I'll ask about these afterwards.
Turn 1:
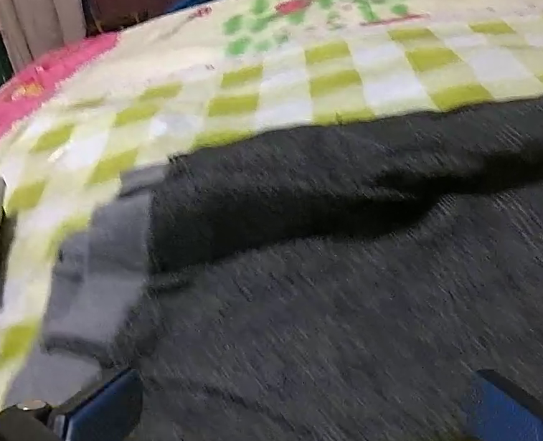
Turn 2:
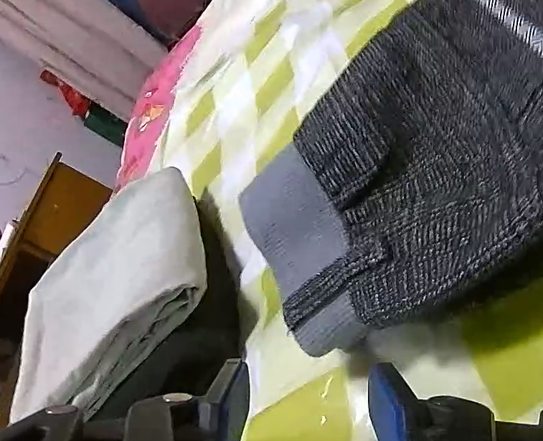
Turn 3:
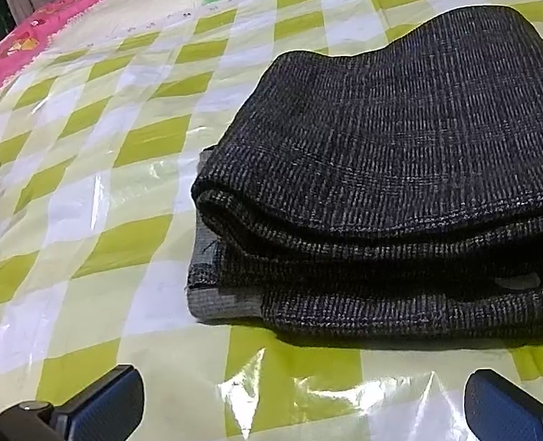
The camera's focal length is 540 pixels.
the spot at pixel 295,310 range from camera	203 mm
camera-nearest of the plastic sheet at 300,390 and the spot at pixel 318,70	the plastic sheet at 300,390
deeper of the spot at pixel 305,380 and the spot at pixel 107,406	the spot at pixel 305,380
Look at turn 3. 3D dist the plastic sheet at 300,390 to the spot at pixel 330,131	118 mm
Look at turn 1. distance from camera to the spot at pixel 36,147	586 mm
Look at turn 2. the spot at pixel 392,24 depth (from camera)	244 mm
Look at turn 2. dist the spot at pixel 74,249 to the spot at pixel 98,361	185 mm
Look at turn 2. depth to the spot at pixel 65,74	2306 mm
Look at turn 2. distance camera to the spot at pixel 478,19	210 mm
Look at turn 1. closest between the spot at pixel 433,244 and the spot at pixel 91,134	the spot at pixel 433,244
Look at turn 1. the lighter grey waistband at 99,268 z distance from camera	310 mm
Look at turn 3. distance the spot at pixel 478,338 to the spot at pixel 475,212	47 mm
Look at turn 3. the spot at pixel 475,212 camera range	175 mm
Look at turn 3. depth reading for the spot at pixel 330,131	244 mm
